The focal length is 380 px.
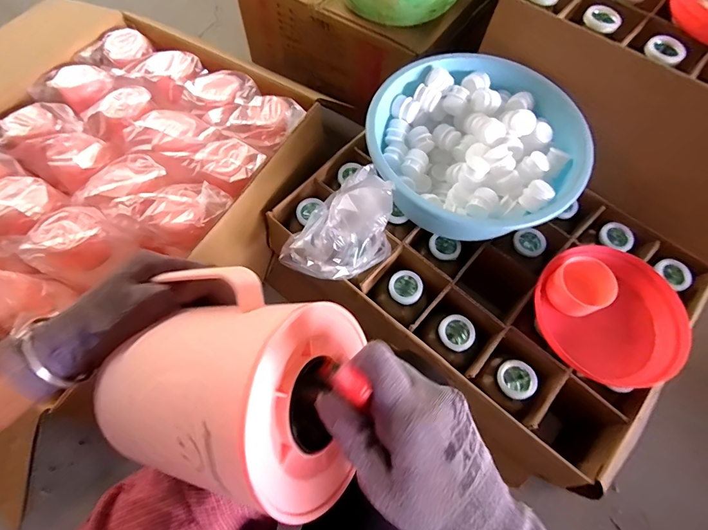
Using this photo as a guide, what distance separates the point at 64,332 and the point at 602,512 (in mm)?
981

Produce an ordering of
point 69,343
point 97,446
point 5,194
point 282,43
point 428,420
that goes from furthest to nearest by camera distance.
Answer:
point 282,43 → point 97,446 → point 5,194 → point 69,343 → point 428,420

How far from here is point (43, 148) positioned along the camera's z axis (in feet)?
2.263

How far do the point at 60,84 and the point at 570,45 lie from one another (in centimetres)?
97.6

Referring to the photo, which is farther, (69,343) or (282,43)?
(282,43)

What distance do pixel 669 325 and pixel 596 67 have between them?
0.469m

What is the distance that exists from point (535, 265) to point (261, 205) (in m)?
0.540

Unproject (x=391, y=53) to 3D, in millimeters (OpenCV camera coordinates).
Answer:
(88, -492, 877)

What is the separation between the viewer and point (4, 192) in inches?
24.97

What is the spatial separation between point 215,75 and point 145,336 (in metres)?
0.669

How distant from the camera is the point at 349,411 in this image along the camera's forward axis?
0.677 feet

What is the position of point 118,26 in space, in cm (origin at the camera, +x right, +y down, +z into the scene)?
(-51.8, -52.5, 82.7)

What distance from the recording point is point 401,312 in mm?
694

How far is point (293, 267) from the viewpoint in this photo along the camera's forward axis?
637mm

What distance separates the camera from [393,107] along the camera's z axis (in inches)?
27.64

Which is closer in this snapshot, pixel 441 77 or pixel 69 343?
pixel 69 343

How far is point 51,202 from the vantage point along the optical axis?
63.5cm

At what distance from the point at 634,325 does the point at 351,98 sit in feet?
2.654

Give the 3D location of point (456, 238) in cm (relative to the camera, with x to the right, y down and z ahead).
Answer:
(18.9, -4.8, 69.2)

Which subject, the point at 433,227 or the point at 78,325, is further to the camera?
the point at 433,227

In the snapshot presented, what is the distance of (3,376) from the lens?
0.255m

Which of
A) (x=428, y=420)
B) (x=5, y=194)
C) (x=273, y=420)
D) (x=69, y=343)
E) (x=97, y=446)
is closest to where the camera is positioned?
(x=428, y=420)

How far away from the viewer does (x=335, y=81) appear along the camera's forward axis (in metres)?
0.994
